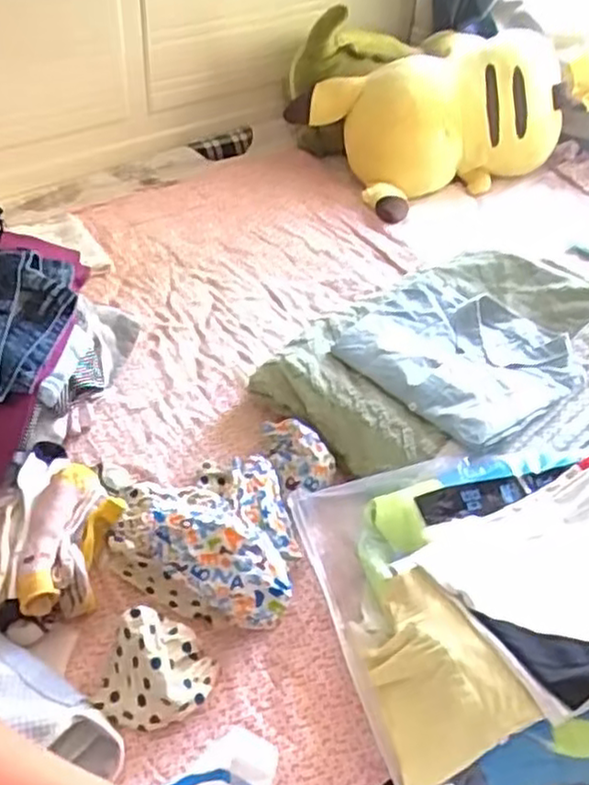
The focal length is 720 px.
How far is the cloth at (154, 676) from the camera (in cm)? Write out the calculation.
Opposite edges: (177, 621), (137, 730)
Real span ≈ 11.9 cm
Apparent span = √((177 − 137)² + (730 − 621)²) = 116 px
Depth = focal length × real span ÷ apparent span = 720 × 11.9 ÷ 116 = 73.9 cm
